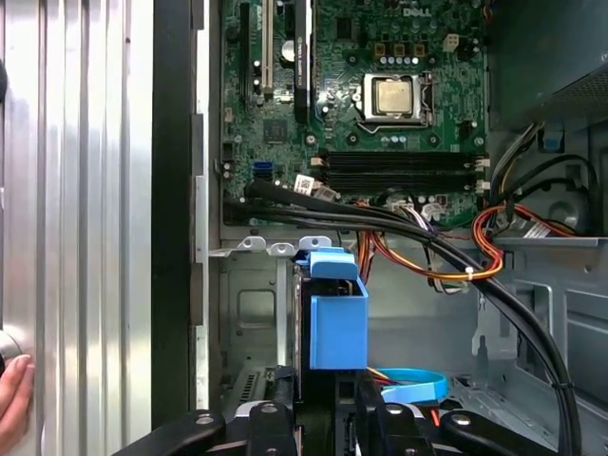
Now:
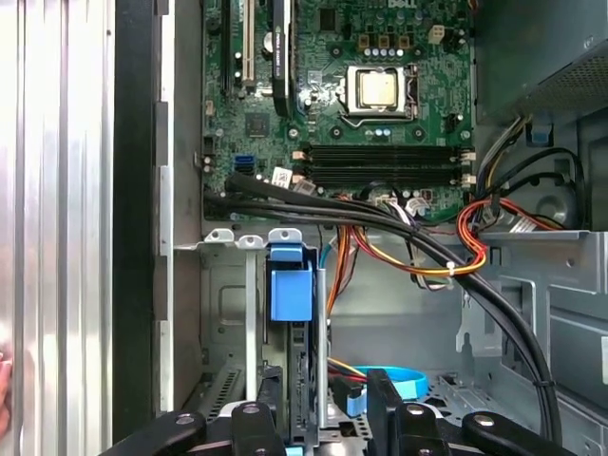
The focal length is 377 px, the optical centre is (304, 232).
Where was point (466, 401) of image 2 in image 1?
[483, 402]
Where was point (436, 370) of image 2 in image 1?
[450, 371]
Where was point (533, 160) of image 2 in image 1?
[546, 166]
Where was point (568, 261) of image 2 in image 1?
[585, 267]
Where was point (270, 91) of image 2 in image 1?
[288, 98]
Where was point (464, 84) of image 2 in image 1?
[477, 91]
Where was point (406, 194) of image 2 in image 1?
[421, 199]
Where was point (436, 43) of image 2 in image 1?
[450, 51]
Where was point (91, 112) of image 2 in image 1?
[111, 118]
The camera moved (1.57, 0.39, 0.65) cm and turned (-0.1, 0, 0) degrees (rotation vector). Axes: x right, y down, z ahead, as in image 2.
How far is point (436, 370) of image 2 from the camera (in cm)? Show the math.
In image 1: (450, 371)
Lens distortion: small
Without the rotation = (450, 371) rotated by (0.1, 0, 0) degrees = (450, 370)
Shift in x = 450 - 436 = 14 px
Pixels from centre = 450 - 304 = 146 px
Depth = (focal length * move right - pixels from centre * move ahead) / shift = (377 * 1.57 - 146 * 0.65) / 14 = (591.89 - 94.9) / 14 = 496.99 / 14 = 35.5 cm
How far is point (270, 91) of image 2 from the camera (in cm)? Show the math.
In image 1: (288, 98)
Lens distortion: small
Without the rotation = (288, 98) rotated by (0.1, 0, 0) degrees = (288, 97)
Shift in x = 288 - 270 = 18 px
Pixels from centre = 288 - 304 = -16 px
Depth = (focal length * move right - pixels from centre * move ahead) / shift = (377 * 1.57 - (-16) * 0.65) / 18 = (591.89 - (-10.4)) / 18 = 602.29 / 18 = 33.5 cm
